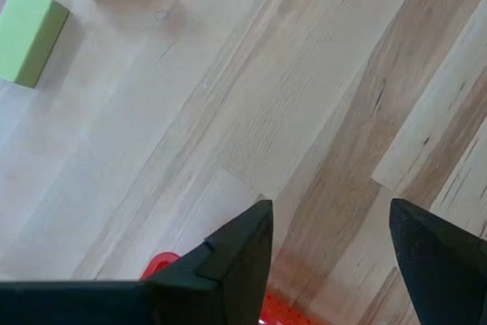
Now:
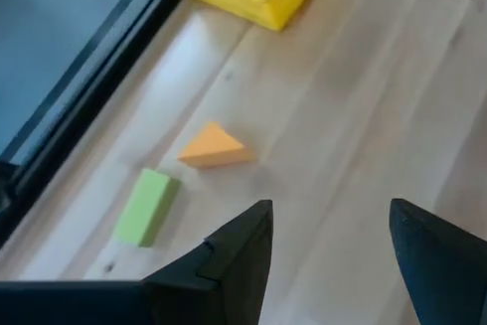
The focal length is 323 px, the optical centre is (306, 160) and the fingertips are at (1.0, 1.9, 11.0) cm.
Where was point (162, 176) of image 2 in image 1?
out of view
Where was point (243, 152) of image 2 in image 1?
out of view
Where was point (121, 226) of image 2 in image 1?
out of view
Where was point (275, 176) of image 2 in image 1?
[192, 16]
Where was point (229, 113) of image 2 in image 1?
out of view
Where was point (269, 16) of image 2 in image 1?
out of view
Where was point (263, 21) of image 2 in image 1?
out of view
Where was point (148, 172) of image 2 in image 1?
out of view
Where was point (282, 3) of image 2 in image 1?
out of view
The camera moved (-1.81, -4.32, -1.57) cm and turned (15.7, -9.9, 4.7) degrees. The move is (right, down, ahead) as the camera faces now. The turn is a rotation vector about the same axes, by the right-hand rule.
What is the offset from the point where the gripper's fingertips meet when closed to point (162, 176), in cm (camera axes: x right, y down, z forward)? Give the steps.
Match in image 1: out of view, so can't triangulate
Depth by eye ≈ 27.4 cm
Right of the camera = (x − centre x) × depth / focal length = (162 − 306) × 27.4 / 323 = -12.2 cm
Down from the camera = (y − centre y) × depth / focal length = (176 − 160) × 27.4 / 323 = 1.4 cm
Offset = (right, down, depth) − fingertips = (-12.2, 1.4, 27.4) − (1.0, 1.9, 11.0) = (-13.2, -0.5, 16.4) cm
Between the fingers? no
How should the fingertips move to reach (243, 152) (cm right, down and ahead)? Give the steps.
Match in image 1: out of view, so can't triangulate
Depth by eye ≈ 25.9 cm
Right of the camera = (x − centre x) × depth / focal length = (243 − 306) × 25.9 / 323 = -5.1 cm
Down from the camera = (y − centre y) × depth / focal length = (152 − 160) × 25.9 / 323 = -0.6 cm
Offset = (right, down, depth) − fingertips = (-5.1, -0.6, 25.9) − (1.0, 1.9, 11.0) = (-6.1, -2.5, 14.9) cm
Between the fingers? no
